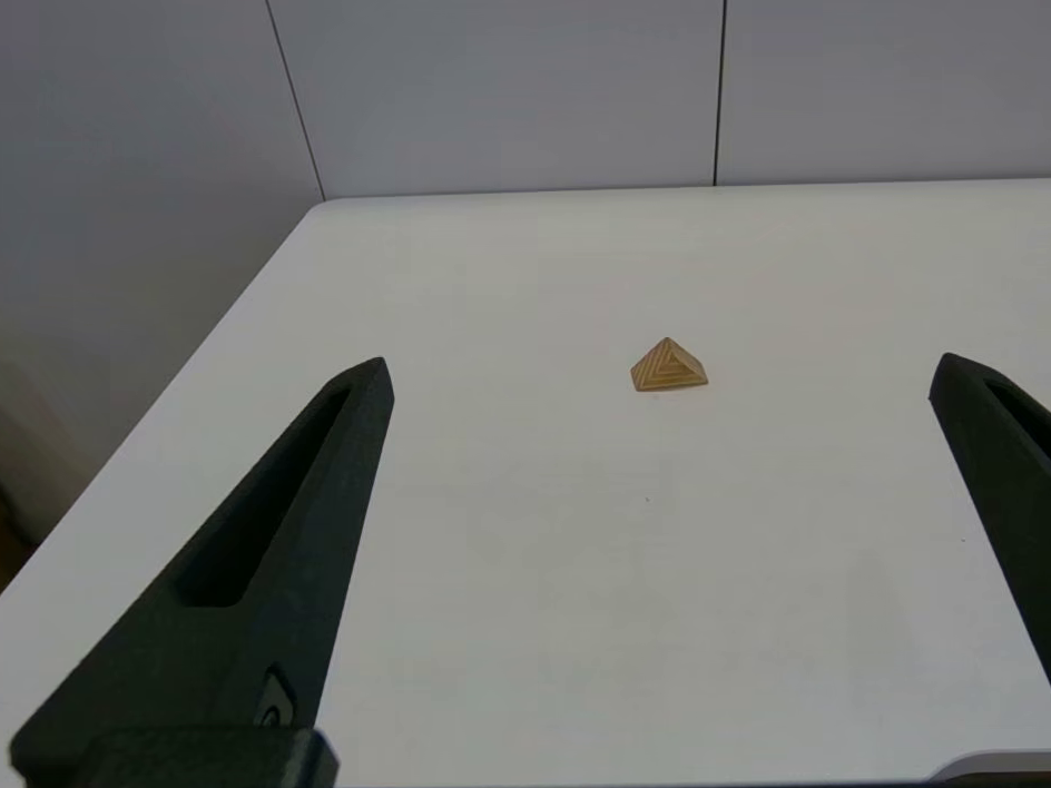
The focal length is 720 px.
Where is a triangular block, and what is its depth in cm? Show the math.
Position in the image: (666, 370)
Endpoints: (632, 367), (697, 360)
Apparent span = sqrt((697 - 632)^2 + (367 - 360)^2) = 65 px
Real span: about 4.2 cm
Distance = focal length * real span / apparent span = 720 * 4.2 / 65 = 46.5 cm
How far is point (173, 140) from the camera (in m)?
0.69
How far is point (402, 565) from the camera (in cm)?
36.0
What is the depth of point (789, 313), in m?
0.53
